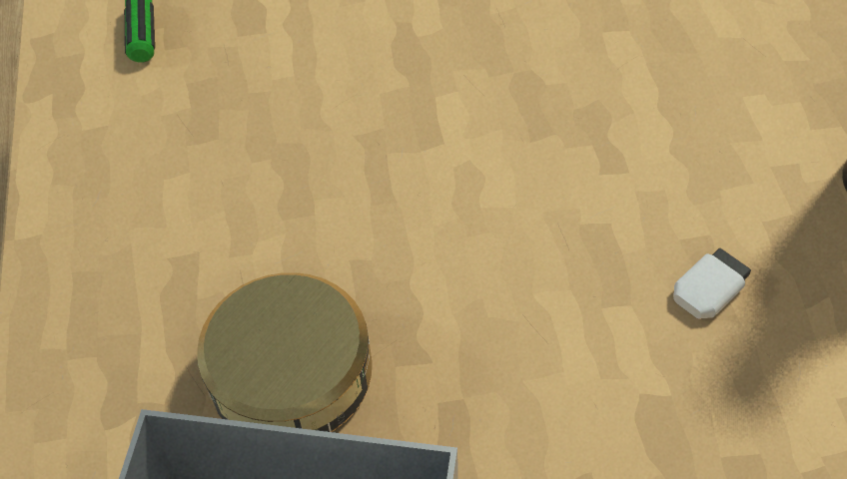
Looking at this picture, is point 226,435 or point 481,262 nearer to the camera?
point 226,435

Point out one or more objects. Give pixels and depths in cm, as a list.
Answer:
- plug (710, 284): 58.7 cm

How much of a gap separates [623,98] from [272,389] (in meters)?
0.292

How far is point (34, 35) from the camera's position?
2.403ft

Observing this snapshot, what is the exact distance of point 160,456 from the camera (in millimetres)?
517

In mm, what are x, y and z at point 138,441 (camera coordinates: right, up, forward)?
(-124, -88, 486)

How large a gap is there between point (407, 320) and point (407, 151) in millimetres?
119

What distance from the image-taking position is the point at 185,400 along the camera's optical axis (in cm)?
57.0

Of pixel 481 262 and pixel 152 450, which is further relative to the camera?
pixel 481 262

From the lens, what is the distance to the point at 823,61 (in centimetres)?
69.4

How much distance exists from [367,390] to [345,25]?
27.3 cm

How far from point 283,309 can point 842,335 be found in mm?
290

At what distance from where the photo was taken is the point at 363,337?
550mm

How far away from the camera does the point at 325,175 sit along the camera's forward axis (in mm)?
654

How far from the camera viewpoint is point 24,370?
22.98 inches

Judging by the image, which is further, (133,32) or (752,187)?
(133,32)

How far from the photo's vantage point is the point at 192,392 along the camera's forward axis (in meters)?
0.573

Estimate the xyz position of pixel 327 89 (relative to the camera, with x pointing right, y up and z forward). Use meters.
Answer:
(-0.060, 0.094, 0.695)
